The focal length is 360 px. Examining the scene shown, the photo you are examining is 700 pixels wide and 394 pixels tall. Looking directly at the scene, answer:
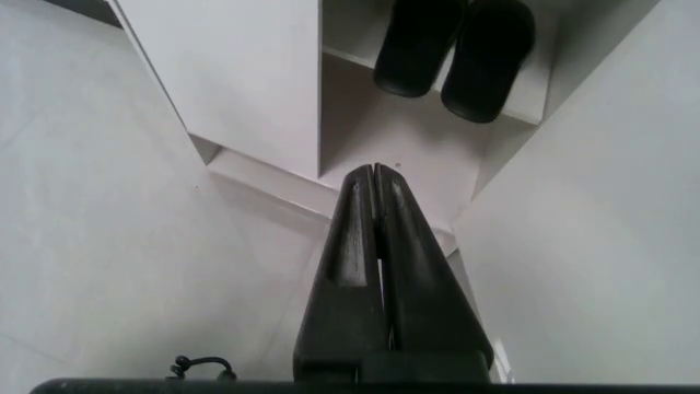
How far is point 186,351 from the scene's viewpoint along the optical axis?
628 mm

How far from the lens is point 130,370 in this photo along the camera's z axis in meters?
0.61

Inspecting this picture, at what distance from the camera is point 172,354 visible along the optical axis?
2.058 ft

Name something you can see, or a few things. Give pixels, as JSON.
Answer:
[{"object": "black slippers", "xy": [481, 60]}, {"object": "bottom shelf", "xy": [405, 138]}]
